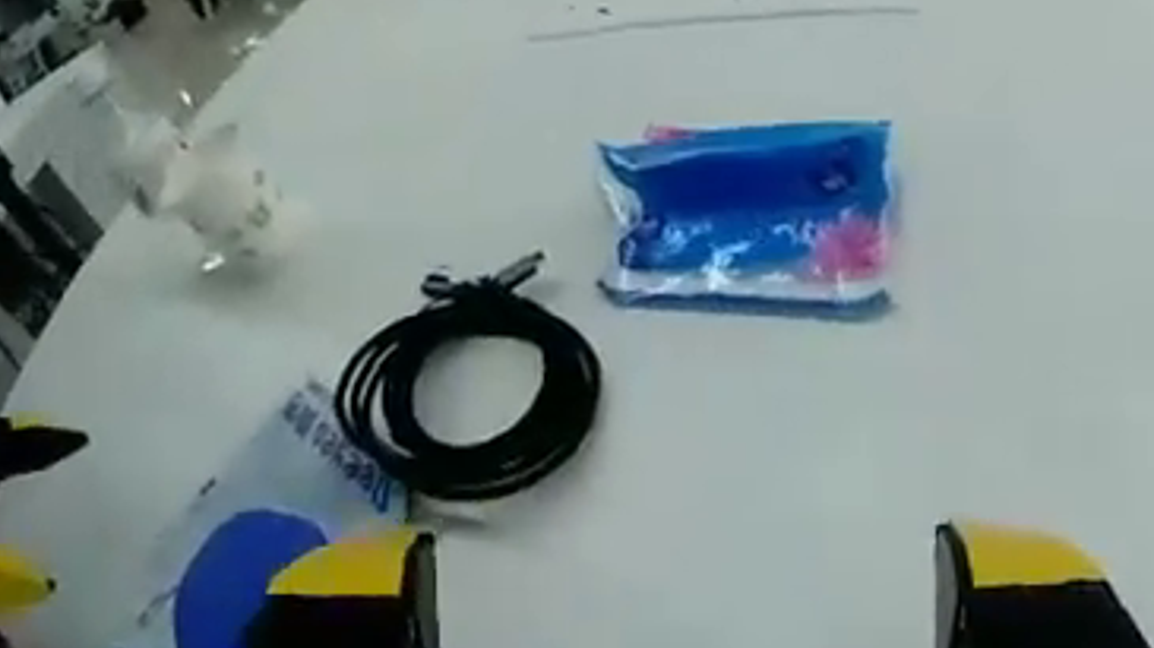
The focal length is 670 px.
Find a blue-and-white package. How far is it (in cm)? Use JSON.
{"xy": [773, 216], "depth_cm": 28.9}
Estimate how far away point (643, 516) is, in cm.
22.7
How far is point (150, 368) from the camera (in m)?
0.341
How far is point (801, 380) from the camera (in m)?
0.251
